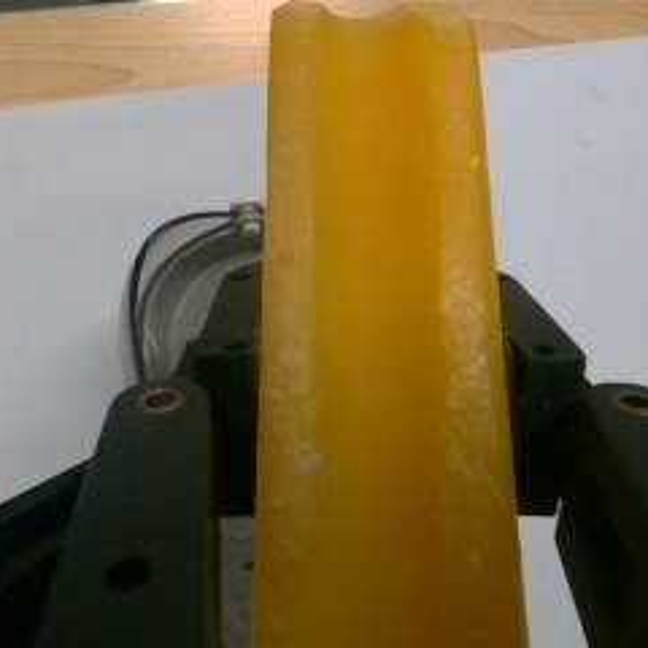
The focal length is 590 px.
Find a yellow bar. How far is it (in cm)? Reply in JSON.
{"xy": [387, 560], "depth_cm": 6.9}
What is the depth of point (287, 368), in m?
0.076
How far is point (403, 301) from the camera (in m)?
0.078
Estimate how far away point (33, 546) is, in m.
0.068
